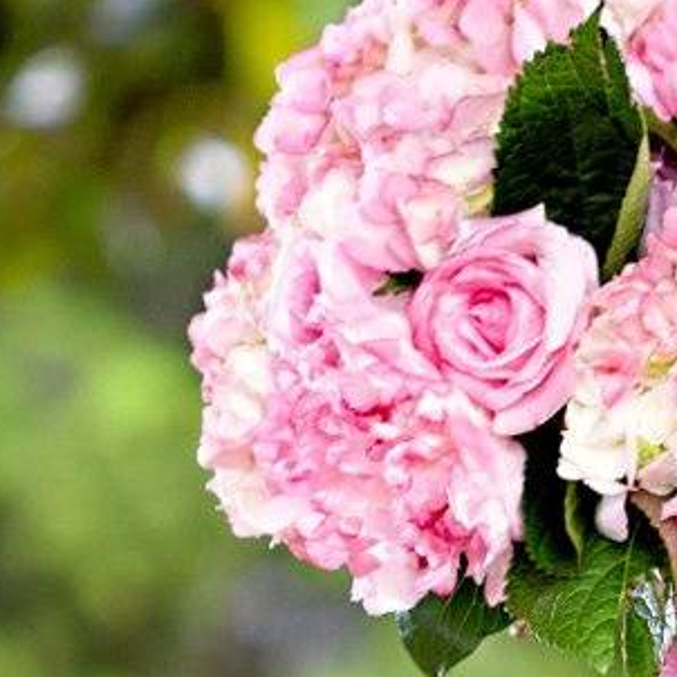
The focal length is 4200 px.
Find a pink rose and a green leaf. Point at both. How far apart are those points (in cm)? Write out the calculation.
Pink rose: pixel (507, 314), depth: about 124.5 cm
Green leaf: pixel (577, 144), depth: about 127.2 cm
Gap in the image plane: about 5.4 cm
Depth gap = 127.2 - 124.5 = 2.7 cm
Distance = sqrt(gap in the image plane^2 + depth gap^2) = sqrt(5.4^2 + 2.7^2) = 6.0 cm
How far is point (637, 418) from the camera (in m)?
1.236
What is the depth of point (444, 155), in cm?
128.3
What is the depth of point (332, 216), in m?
1.276
